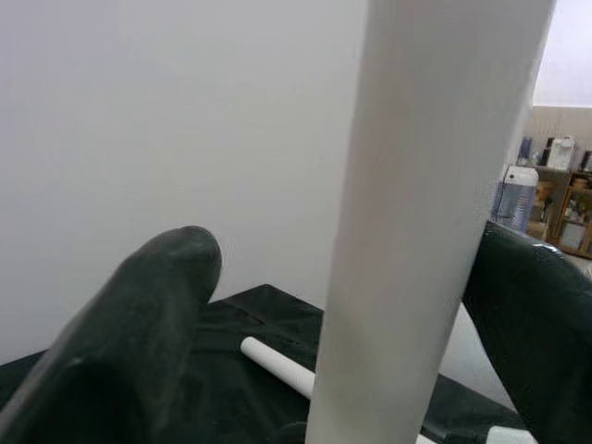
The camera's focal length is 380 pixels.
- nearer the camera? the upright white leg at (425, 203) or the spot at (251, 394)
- The upright white leg at (425, 203)
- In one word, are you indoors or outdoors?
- Indoors
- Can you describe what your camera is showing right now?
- A thick white cylindrical post stands upright between two dark gripper fingers, with a thinner white rod lying on a dark surface behind it and cluttered shelves in the background at the right.
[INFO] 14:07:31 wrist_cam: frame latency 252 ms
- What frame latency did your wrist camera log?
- The logged frame latency was 252 ms.
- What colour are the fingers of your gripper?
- My gripper fingers are a very dark green, almost black.
